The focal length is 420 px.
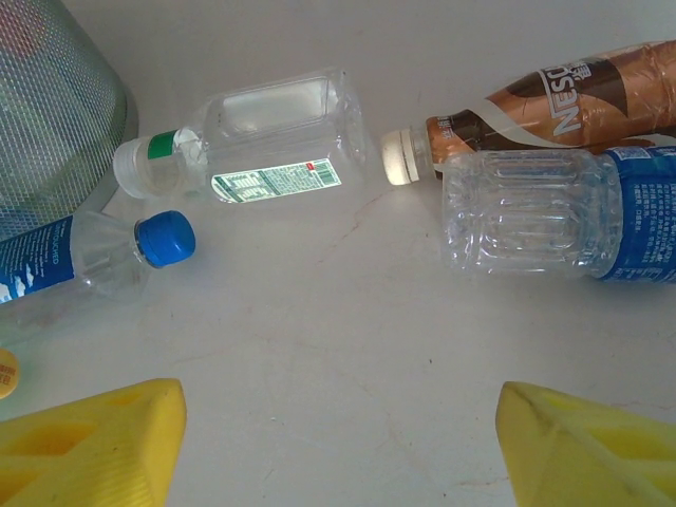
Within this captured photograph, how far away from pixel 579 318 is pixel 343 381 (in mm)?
128

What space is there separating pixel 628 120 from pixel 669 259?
7.1 cm

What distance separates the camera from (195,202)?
292 mm

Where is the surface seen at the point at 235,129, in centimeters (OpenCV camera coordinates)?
(-5.8, -7.2, 24.0)

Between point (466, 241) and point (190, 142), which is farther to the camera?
point (190, 142)

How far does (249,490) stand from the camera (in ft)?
0.696

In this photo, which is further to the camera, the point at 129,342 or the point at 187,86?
the point at 187,86

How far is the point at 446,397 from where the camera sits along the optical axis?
0.211 meters

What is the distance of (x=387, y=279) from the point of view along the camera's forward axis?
243mm

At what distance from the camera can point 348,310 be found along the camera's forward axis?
240mm

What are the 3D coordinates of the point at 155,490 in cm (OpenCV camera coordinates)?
(-3.6, 4.7, 8.1)

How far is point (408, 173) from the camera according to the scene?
24.4cm

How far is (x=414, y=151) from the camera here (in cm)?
23.7

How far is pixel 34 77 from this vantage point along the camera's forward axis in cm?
23.0

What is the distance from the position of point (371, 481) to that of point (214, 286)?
144 millimetres

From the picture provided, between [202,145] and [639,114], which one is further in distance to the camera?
[202,145]

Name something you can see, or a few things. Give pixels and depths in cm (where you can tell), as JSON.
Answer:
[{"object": "clear square bottle", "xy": [265, 143]}, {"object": "brown bottle", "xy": [570, 100], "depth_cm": 20.1}]

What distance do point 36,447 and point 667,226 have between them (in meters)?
0.214
